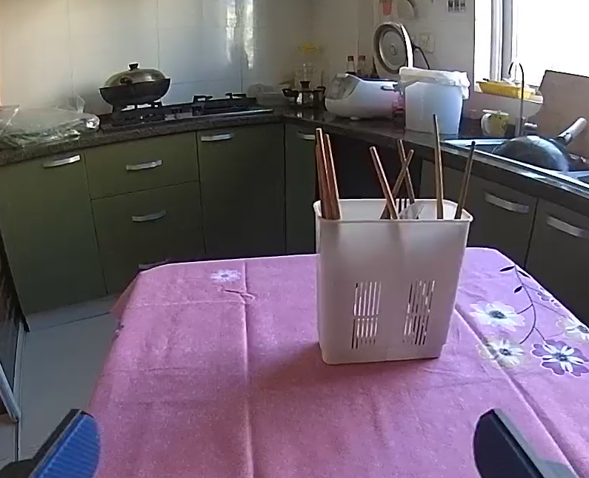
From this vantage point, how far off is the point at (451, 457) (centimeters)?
33.2

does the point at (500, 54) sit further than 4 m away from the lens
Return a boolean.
False

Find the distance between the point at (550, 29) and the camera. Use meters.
1.426

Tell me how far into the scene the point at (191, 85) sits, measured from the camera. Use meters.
2.292

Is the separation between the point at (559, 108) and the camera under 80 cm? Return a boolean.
False

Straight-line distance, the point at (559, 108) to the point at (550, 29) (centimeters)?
39.8

